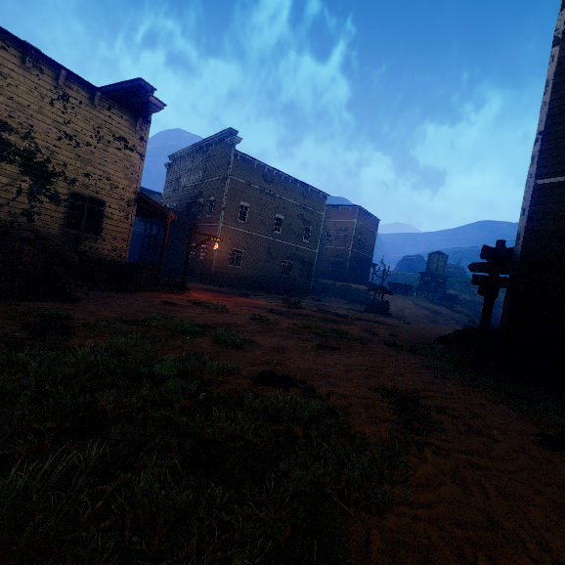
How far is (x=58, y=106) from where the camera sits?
408 inches

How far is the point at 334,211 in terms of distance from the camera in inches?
1836

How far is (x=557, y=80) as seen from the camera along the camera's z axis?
811 cm

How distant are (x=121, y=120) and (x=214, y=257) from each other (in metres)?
13.8

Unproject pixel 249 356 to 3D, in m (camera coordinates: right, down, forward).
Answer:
(-0.60, 1.37, 5.81)

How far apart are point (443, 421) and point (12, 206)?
501 inches

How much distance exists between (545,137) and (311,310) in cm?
1194

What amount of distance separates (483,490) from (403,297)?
40693 millimetres

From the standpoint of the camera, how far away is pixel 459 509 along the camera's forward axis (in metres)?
2.34

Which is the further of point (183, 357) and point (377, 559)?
point (183, 357)

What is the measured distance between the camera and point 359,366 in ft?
21.2

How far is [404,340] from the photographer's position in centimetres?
1174

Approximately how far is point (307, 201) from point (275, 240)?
5.69 m

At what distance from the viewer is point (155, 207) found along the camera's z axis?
14309 millimetres

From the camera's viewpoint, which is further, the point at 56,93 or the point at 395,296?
the point at 395,296

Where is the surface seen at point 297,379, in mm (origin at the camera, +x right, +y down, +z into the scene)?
(241, 1528, 4917)

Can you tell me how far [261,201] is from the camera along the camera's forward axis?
27747mm

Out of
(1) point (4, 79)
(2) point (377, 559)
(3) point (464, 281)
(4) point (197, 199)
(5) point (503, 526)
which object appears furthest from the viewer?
(3) point (464, 281)

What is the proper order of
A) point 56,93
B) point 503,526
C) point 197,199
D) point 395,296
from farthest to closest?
point 395,296
point 197,199
point 56,93
point 503,526

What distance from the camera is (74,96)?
1075 centimetres

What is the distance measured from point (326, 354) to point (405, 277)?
62513 millimetres

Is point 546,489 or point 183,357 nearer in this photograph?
point 546,489

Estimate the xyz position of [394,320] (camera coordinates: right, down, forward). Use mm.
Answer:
(7544, 2538, 21236)
